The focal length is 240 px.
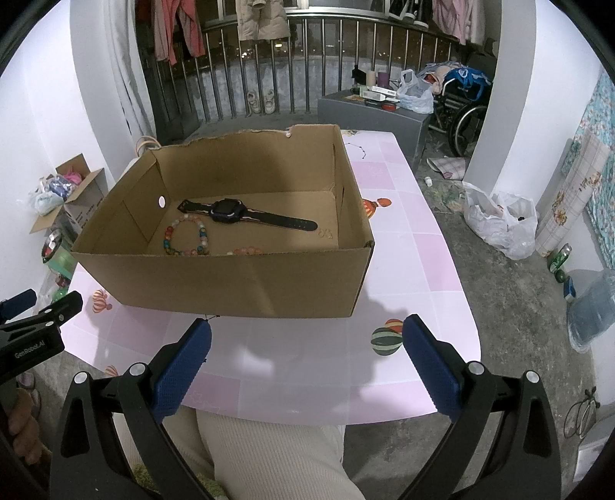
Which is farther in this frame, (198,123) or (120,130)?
(198,123)

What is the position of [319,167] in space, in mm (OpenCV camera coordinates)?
(23, -135, 343)

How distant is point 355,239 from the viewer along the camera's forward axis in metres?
0.193

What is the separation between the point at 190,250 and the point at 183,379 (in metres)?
0.268

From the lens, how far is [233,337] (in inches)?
9.11

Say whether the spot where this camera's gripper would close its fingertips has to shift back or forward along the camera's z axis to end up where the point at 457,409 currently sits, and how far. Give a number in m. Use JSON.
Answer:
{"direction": "back", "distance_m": 0.080}

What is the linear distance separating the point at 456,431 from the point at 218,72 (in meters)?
2.525

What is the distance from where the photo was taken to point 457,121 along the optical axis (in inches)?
43.59

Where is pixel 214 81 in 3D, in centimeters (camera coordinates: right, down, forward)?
(-85.8, -166.6, 168.9)

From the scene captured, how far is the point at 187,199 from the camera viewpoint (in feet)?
1.252

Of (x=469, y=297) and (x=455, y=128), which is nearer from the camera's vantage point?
(x=469, y=297)

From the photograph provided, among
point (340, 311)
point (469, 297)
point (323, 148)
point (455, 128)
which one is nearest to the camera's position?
point (340, 311)

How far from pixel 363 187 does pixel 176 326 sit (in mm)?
342

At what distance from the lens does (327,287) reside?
0.627 ft

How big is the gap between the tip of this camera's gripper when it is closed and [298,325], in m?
0.113

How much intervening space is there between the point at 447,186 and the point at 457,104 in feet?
1.960

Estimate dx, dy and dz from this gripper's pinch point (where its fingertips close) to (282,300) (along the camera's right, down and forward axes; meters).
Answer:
(-0.021, 0.003, 0.082)

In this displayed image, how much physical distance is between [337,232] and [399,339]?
16.4 centimetres

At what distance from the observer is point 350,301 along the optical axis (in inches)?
8.30

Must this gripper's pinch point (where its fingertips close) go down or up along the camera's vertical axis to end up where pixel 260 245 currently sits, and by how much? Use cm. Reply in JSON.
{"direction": "up", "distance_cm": 5.0}

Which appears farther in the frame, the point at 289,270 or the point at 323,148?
the point at 323,148

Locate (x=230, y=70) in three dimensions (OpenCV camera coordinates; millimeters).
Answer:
(-683, -1725, 1628)

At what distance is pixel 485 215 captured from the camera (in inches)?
34.37

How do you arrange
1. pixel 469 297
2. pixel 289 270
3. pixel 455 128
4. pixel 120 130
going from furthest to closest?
1. pixel 455 128
2. pixel 120 130
3. pixel 469 297
4. pixel 289 270

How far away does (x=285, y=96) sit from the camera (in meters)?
1.858

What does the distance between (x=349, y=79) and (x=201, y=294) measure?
226.7 centimetres

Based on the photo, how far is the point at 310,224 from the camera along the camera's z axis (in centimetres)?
32.5
